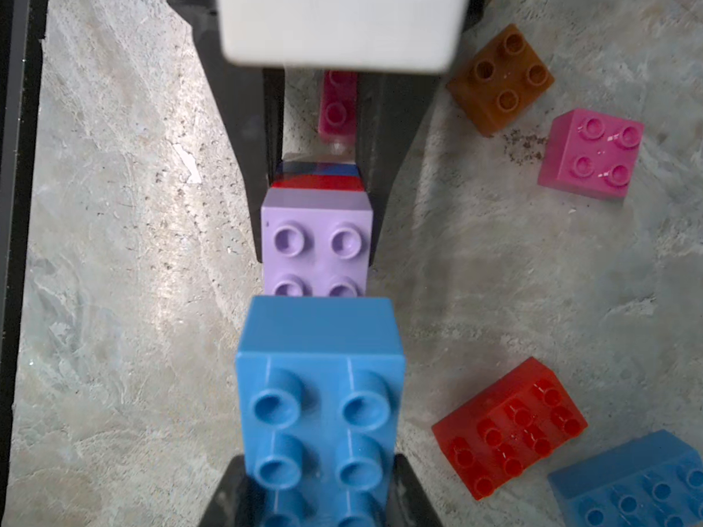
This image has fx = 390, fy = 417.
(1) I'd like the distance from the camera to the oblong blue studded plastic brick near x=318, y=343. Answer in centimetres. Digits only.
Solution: 7.9
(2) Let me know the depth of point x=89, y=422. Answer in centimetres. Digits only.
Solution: 21.3
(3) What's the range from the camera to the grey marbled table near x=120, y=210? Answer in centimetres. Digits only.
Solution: 19.8
